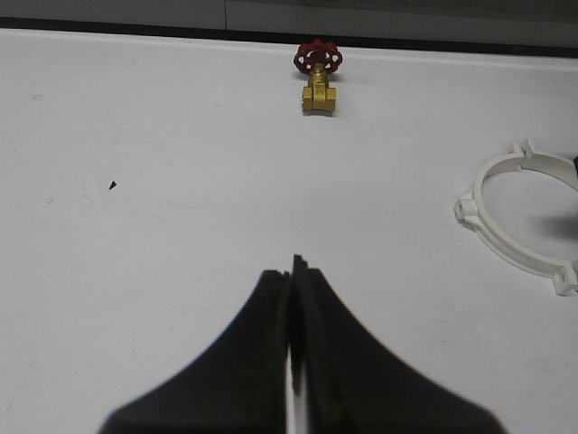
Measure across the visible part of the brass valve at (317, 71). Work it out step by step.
Actual span ≈ 7.4 cm
Edges: (316, 110), (318, 39)
Span in the image = √((318 − 316)² + (110 − 39)²) = 71 px
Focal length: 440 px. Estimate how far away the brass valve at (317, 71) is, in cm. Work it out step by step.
Distance = focal length × actual span / span in the image = 440 × 7.4 / 71 = 45.9 cm
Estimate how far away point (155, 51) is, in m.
0.52
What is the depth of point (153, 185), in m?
0.40
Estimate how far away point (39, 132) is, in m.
0.43
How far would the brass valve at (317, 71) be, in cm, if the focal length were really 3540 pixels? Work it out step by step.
Distance = focal length × actual span / span in the image = 3540 × 7.4 / 71 = 369.0 cm
